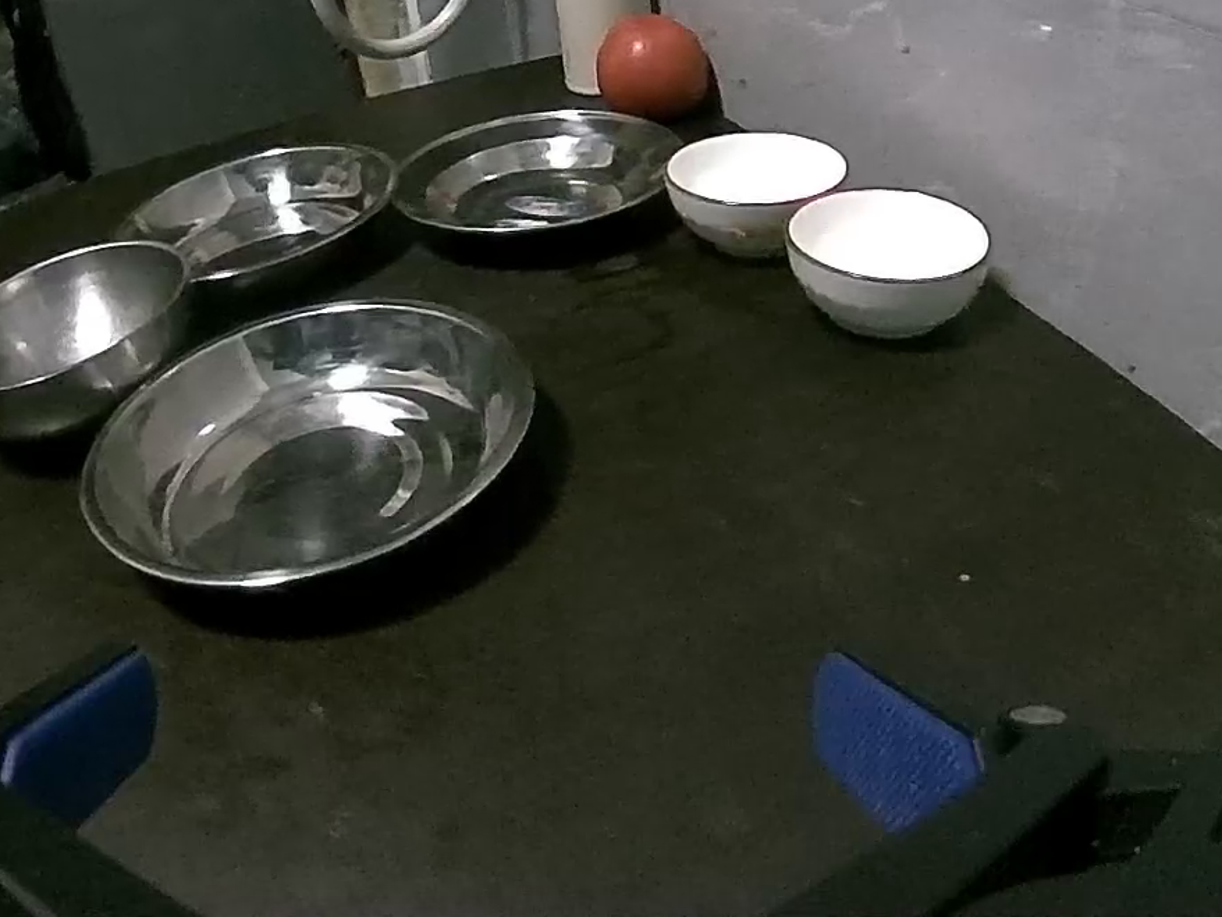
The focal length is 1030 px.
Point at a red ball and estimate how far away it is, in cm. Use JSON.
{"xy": [653, 68], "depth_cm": 59.3}
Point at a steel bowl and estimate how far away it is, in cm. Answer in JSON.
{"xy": [313, 439], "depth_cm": 38.2}
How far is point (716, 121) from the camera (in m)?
0.617
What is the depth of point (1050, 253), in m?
0.379
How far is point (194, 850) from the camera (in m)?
0.251
